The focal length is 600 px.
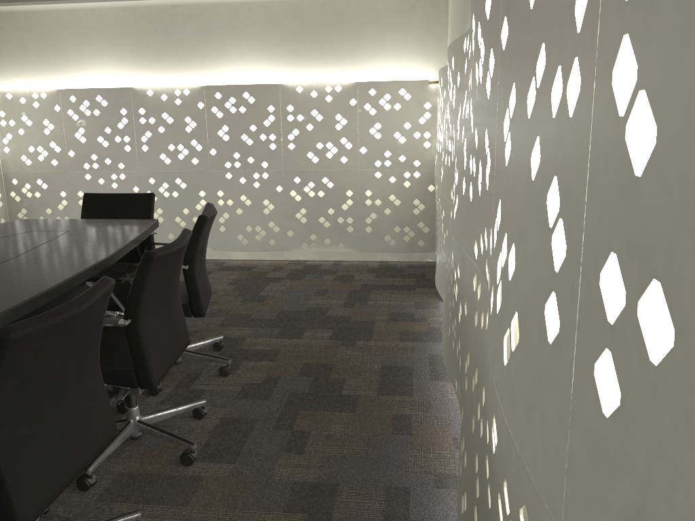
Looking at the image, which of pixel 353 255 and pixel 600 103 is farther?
pixel 353 255

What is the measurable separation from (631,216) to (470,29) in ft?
5.50

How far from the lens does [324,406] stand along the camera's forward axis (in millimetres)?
2439

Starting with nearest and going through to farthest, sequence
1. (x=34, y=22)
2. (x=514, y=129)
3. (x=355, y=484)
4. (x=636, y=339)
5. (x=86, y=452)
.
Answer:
(x=636, y=339), (x=514, y=129), (x=86, y=452), (x=355, y=484), (x=34, y=22)

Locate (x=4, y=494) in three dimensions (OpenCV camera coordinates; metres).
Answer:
(-0.70, 0.48, 1.22)

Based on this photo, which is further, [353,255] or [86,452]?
[353,255]

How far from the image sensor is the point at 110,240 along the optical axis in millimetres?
2520

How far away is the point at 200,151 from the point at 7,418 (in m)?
3.76

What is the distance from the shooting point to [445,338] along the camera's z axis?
8.45 feet

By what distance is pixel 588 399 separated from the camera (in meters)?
0.48

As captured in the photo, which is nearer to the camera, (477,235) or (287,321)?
(477,235)

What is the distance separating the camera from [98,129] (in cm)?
482

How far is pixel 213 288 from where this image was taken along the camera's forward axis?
4205 mm

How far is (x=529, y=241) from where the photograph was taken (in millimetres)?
692

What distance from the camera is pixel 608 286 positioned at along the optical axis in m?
0.65

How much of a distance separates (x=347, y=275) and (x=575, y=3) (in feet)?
13.1

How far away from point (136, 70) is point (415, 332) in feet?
10.5

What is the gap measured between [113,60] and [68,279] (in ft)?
11.5

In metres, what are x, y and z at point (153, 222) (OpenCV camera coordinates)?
(-0.95, -0.19, 2.96)

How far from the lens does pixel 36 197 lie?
501 cm

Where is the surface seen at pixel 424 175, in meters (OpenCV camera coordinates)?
(0.59, -0.65, 4.61)

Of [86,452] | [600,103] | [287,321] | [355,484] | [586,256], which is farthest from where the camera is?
[287,321]

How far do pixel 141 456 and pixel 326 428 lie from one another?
0.66 meters
